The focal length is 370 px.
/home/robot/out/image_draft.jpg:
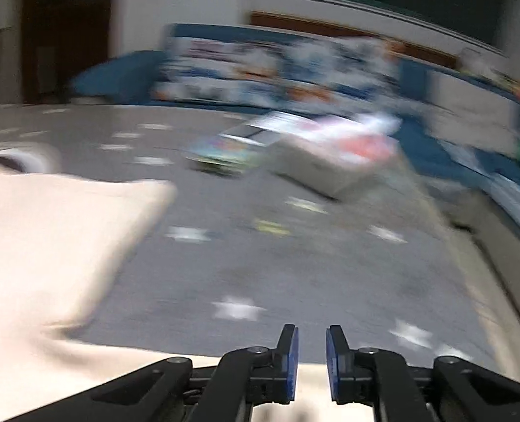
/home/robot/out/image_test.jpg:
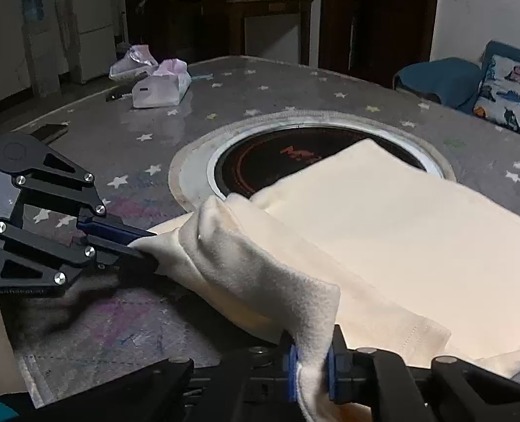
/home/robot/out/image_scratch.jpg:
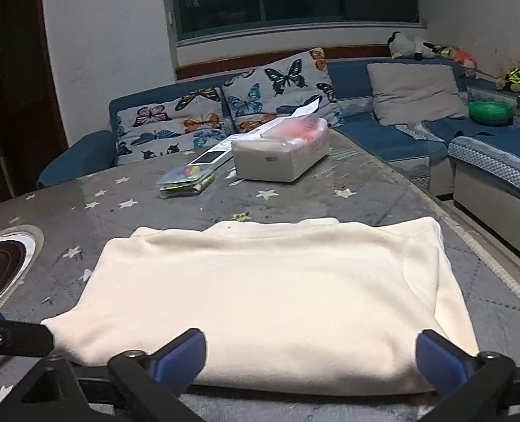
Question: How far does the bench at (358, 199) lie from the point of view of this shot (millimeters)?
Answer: 380 millimeters.

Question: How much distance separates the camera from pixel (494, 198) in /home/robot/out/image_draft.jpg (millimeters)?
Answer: 1380 millimeters.

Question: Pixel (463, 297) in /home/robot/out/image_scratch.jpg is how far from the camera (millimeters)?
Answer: 218 millimeters.

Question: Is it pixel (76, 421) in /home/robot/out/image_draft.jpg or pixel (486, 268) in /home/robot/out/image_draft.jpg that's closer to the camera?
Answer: Pixel (76, 421) in /home/robot/out/image_draft.jpg.

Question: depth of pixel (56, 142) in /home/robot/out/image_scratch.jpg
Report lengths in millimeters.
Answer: 2194 millimeters.

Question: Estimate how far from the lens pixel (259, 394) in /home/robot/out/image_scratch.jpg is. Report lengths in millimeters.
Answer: 181 millimeters.

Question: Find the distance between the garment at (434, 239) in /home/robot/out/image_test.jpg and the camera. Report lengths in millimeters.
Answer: 278 millimeters.

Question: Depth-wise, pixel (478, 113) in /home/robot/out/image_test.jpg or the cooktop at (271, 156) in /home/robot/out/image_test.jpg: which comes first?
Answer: The cooktop at (271, 156) in /home/robot/out/image_test.jpg.

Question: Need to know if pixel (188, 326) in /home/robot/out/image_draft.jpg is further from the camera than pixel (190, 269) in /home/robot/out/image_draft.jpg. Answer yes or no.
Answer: No.

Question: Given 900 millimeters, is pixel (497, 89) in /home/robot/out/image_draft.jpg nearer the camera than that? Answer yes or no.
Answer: No.

